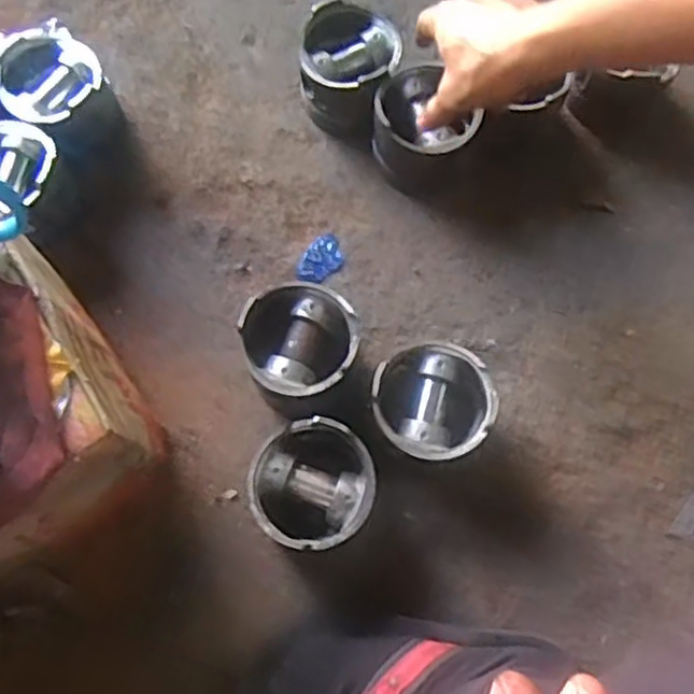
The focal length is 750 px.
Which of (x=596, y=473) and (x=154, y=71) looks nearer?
(x=596, y=473)

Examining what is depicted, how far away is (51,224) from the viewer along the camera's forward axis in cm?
67.0

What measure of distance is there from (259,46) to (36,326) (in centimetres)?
43.7

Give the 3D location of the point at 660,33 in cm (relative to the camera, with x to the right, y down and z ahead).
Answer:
(17.4, -17.4, 40.9)

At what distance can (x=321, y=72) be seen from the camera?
67.3 cm

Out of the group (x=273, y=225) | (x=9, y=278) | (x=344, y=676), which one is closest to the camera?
(x=9, y=278)

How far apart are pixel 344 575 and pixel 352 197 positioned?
345 millimetres

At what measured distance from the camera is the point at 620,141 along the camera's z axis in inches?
28.67

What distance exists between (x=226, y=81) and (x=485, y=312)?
0.357m

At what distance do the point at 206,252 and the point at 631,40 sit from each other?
16.24 inches

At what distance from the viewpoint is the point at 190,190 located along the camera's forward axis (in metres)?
0.720

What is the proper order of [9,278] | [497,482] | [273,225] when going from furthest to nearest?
[273,225], [497,482], [9,278]

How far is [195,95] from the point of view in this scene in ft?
2.465

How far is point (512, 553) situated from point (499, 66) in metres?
0.383

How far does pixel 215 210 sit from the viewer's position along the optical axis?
71.2 centimetres

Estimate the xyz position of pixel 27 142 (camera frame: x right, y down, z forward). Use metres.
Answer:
(-0.283, -0.181, 0.654)

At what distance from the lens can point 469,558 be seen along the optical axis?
621 mm

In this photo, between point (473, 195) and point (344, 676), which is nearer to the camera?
point (344, 676)

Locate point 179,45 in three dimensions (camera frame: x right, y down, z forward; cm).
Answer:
(-17.5, -31.5, 76.9)

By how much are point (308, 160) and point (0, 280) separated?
33.8cm

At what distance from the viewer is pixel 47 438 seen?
46.3cm

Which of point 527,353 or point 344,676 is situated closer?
point 344,676

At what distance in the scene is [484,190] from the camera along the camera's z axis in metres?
0.712
